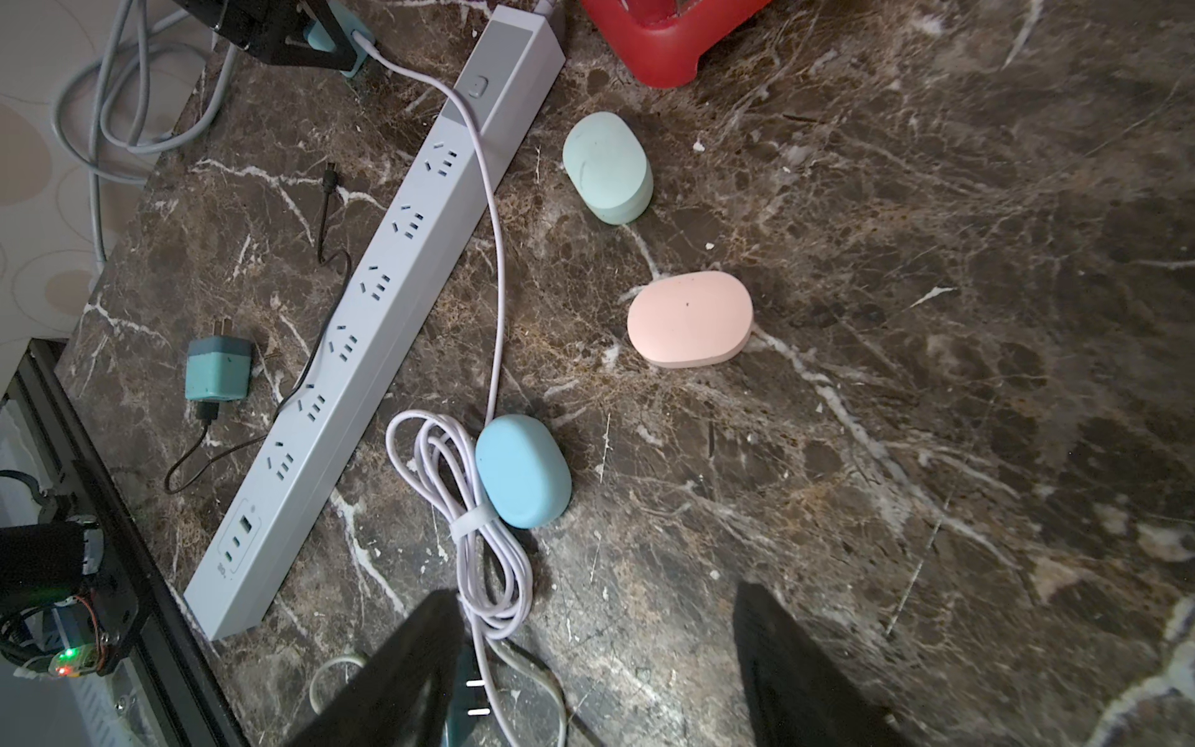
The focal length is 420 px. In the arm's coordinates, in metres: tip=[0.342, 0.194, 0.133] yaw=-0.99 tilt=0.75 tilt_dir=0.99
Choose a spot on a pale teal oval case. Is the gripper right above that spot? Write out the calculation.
Pale teal oval case: at (520, 460)
Where the gripper would land: (683, 532)
Error right in the image ≈ -0.077 m
Error up in the image ≈ 0.032 m
Image right, in the arm's axes = (cos(yaw), sin(yaw)) = (cos(-0.99), sin(-0.99)) = (0.549, -0.836)
Image up, in the arm's axes = (-sin(yaw), cos(yaw)) = (0.836, 0.549)
Move = error right × image right + error up × image up = -0.077 × (0.549, -0.836) + 0.032 × (0.836, 0.549) = (-0.016, 0.082) m
New position = tip + move = (0.342, 0.194) + (-0.016, 0.082) = (0.326, 0.276) m
Length of the move = √((-0.016)² + 0.082²) = 0.084 m
Lined up (within 0.02 m)? 0.084 ≥ 0.02, so no
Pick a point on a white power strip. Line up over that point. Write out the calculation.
White power strip: at (516, 60)
Where the gripper would land: (683, 532)
Error right in the image ≈ -0.086 m
Error up in the image ≈ 0.255 m
Image right, in the arm's axes = (cos(yaw), sin(yaw)) = (cos(-0.99), sin(-0.99)) = (0.549, -0.836)
Image up, in the arm's axes = (-sin(yaw), cos(yaw)) = (0.836, 0.549)
Move = error right × image right + error up × image up = -0.086 × (0.549, -0.836) + 0.255 × (0.836, 0.549) = (0.166, 0.212) m
New position = tip + move = (0.342, 0.194) + (0.166, 0.212) = (0.508, 0.406) m
Length of the move = √(0.166² + 0.212²) = 0.269 m
Lined up already (within 0.02 m)? 0.269 ≥ 0.02, so no
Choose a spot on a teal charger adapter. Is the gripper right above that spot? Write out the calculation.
Teal charger adapter: at (221, 353)
Where the gripper would land: (683, 532)
Error right in the image ≈ -0.354 m
Error up in the image ≈ 0.106 m
Image right, in the arm's axes = (cos(yaw), sin(yaw)) = (cos(-0.99), sin(-0.99)) = (0.549, -0.836)
Image up, in the arm's axes = (-sin(yaw), cos(yaw)) = (0.836, 0.549)
Move = error right × image right + error up × image up = -0.354 × (0.549, -0.836) + 0.106 × (0.836, 0.549) = (-0.106, 0.354) m
New position = tip + move = (0.342, 0.194) + (-0.106, 0.354) = (0.236, 0.548) m
Length of the move = √((-0.106)² + 0.354²) = 0.370 m
Lined up (within 0.02 m)? 0.370 ≥ 0.02, so no
